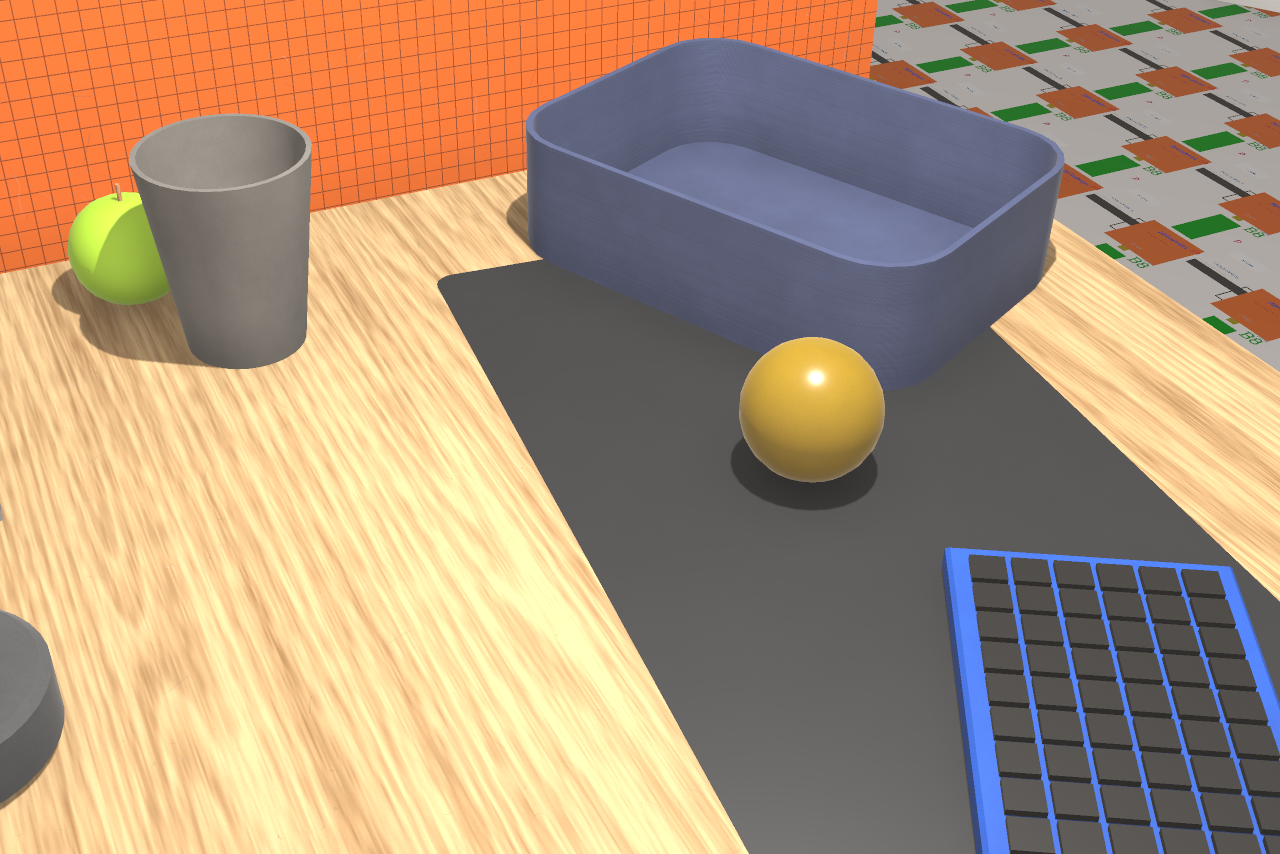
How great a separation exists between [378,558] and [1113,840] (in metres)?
0.34

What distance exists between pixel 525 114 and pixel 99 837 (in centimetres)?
61.6

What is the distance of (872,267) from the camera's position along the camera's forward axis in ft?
2.65

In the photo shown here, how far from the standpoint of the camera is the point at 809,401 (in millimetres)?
736

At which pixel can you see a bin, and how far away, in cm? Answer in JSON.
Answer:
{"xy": [802, 183], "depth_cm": 104.1}

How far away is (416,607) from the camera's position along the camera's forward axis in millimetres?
701

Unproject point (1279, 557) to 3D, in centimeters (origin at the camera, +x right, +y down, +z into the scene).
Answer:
(30.2, 6.2, 74.3)

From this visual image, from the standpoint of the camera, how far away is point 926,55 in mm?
3156

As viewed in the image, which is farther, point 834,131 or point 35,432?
point 834,131

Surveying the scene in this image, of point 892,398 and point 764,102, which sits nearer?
point 892,398

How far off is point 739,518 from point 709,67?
0.41 m

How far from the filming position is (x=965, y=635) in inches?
26.52

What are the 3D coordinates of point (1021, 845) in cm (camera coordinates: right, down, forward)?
(14.0, 15.4, 57.8)

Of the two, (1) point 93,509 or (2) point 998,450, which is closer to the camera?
(1) point 93,509

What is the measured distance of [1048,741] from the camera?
62.3 cm

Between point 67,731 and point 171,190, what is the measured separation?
0.913ft

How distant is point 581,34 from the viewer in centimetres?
105.8

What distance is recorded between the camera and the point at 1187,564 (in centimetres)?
71.6
